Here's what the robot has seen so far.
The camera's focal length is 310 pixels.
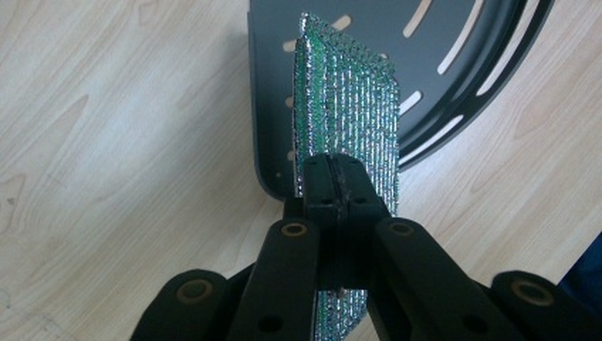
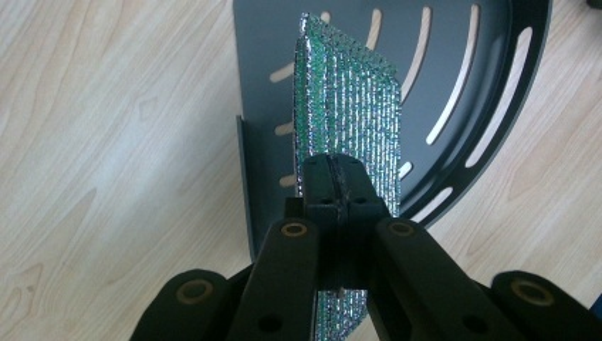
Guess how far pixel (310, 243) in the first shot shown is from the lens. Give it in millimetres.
about 69 millimetres
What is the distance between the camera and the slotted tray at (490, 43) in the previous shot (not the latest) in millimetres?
about 244 millimetres
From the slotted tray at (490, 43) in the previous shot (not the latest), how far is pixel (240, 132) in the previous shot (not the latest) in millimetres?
about 210 millimetres
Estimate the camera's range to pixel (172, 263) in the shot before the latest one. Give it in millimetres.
about 240 millimetres
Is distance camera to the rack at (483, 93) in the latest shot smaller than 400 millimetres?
yes
